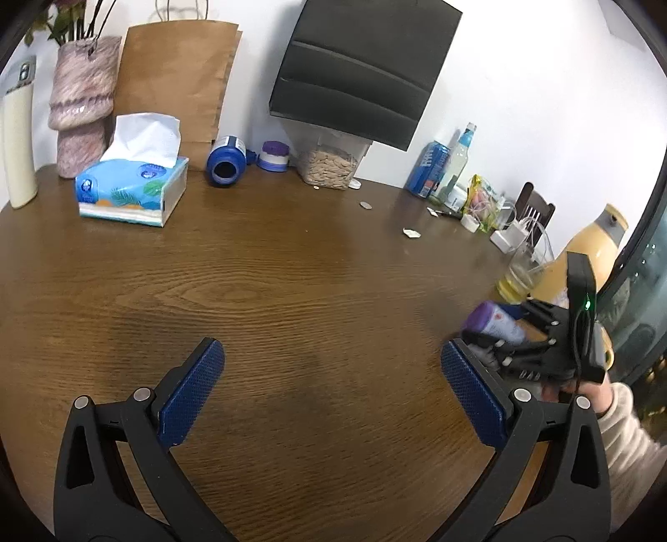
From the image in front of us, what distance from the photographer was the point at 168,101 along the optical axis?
11.02 inches

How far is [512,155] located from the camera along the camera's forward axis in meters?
0.688

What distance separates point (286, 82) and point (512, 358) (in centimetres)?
43.9

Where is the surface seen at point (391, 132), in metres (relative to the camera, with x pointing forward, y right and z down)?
(0.393, 0.102, -0.228)

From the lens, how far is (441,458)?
158 millimetres

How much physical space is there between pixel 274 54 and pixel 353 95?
0.174m

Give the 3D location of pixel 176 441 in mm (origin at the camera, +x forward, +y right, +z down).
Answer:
(57, -51, 58)

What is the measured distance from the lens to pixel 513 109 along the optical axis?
552mm

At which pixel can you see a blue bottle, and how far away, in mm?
(225, 160), 323 mm

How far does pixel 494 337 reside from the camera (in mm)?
220

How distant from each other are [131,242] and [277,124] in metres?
0.356

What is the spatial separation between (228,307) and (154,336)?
72 millimetres

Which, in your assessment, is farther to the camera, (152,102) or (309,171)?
(309,171)

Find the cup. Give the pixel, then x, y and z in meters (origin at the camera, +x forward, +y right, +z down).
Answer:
[495, 323], at (0.231, 0.177, 0.063)

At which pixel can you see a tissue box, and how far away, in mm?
(131, 192), 205 mm

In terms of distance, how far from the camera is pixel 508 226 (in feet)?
2.118

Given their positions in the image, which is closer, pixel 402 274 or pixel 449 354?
pixel 449 354

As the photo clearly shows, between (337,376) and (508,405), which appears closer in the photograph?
(508,405)

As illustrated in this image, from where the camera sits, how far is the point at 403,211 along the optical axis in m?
0.535

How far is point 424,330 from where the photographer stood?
0.274 metres
